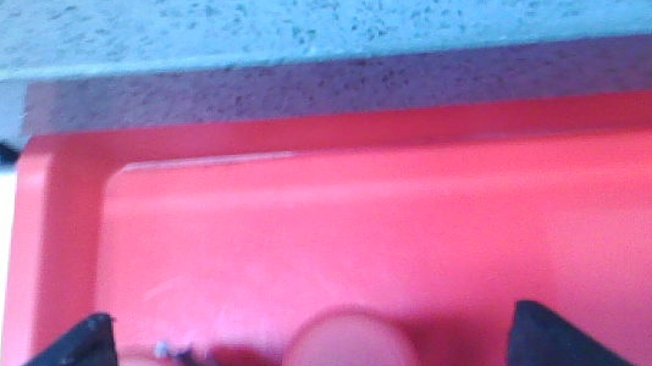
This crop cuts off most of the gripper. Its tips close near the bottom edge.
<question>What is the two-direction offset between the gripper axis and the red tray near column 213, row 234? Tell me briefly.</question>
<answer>Move the gripper 0.045 meters left and 0.037 meters down.</answer>
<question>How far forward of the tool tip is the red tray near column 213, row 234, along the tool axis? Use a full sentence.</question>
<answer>In the pointing direction, the distance still to close between the jaws and the red tray near column 213, row 234 is 0.135 meters.</answer>
